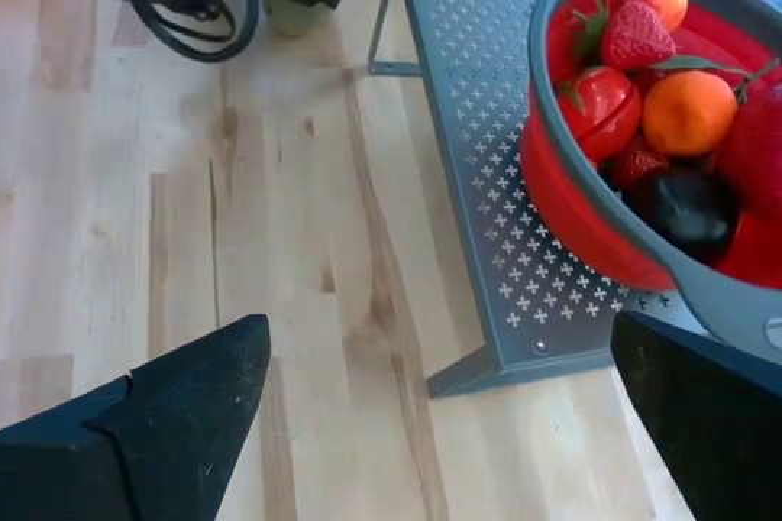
> How far must I push the gripper forward so the fingertips line up with the red bowl near 779,258, in inches?
4.3 inches.
> How far is the red bowl near 779,258 displaced sideways from the gripper fingers, in inches?
6.5 inches to the right.
